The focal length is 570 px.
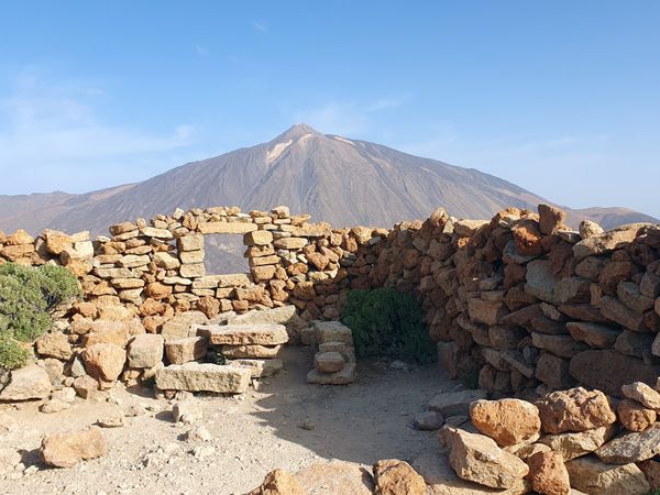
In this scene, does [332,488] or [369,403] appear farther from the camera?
[369,403]

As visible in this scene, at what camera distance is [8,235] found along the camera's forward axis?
10.8 meters

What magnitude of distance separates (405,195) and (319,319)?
3728 cm

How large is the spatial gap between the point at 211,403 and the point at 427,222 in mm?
4722

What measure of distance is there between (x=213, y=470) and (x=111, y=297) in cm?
617

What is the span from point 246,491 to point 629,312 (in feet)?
13.1

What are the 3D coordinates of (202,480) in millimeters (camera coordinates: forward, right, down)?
(5214, -1132, 2086)

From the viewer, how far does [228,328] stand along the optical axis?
9.24 meters

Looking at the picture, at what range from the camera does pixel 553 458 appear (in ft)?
15.1

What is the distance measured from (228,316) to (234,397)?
307 centimetres

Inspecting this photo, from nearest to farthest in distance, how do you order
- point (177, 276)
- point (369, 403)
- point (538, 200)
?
point (369, 403)
point (177, 276)
point (538, 200)

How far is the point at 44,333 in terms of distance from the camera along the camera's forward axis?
30.0 ft

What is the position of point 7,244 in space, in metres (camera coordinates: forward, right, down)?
(10.69, -5.78, -0.05)

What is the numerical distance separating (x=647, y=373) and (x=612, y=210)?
39.8 m

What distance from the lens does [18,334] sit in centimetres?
877

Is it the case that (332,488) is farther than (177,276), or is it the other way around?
(177,276)

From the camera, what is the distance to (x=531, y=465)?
467 centimetres

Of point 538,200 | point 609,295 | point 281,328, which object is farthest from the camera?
point 538,200

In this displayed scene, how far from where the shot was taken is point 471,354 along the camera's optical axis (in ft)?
27.1

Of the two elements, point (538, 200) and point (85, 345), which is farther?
point (538, 200)

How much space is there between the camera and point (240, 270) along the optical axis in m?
26.7

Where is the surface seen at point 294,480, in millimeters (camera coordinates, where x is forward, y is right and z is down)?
(4293, -263, 1736)

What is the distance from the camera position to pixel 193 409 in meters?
7.11
